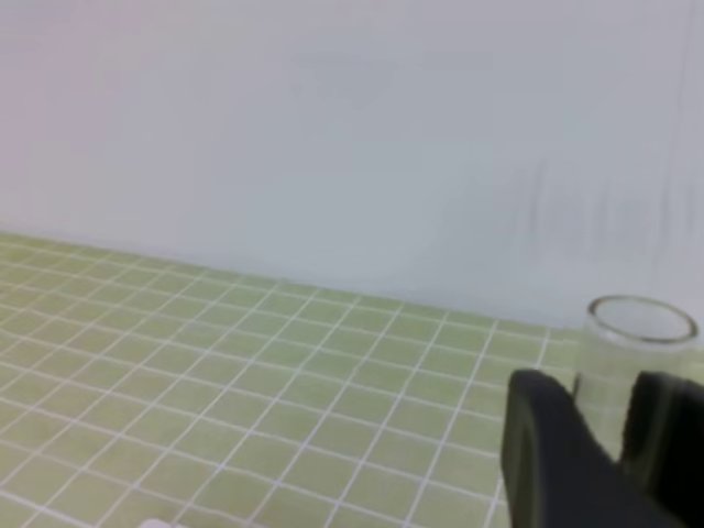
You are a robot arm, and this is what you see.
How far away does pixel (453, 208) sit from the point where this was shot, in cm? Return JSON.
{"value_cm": 62.6}

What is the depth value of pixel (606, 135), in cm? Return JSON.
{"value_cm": 54.0}

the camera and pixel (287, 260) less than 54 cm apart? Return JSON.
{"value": false}

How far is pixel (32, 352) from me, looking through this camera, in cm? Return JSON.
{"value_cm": 64.4}

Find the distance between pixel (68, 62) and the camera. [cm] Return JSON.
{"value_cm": 74.5}

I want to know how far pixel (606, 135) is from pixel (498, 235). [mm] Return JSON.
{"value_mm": 128}

